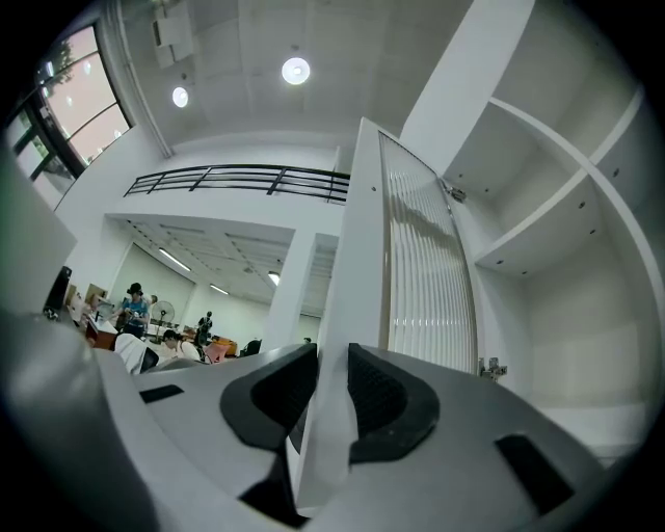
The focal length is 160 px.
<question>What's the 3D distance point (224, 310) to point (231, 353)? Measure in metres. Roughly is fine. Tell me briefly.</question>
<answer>Estimated: 1.7 m.</answer>
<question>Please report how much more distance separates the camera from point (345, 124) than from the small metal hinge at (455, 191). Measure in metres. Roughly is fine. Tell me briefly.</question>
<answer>I'd say 2.1 m.</answer>
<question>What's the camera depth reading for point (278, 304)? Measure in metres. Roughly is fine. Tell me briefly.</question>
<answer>1.2 m, roughly.</answer>
